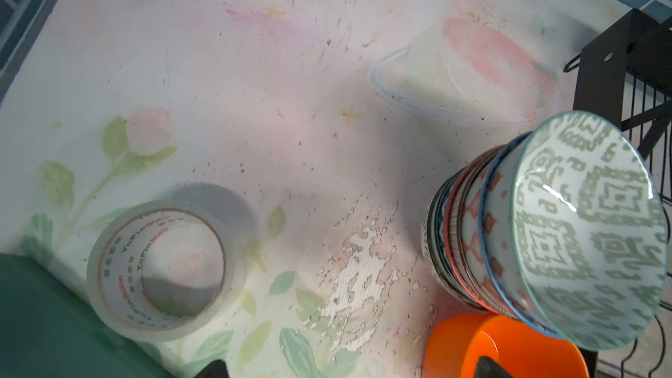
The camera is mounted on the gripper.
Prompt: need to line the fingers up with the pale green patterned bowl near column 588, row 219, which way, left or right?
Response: Right.

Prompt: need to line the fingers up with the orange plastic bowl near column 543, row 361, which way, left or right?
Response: Right.

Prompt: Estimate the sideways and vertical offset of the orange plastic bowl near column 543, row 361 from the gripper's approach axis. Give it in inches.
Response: 7.0 in right, then 4.5 in down.

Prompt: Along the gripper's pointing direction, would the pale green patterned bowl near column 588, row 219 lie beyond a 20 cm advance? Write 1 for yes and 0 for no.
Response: 0

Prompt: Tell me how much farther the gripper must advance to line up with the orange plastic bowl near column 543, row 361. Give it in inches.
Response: 3.4 in.

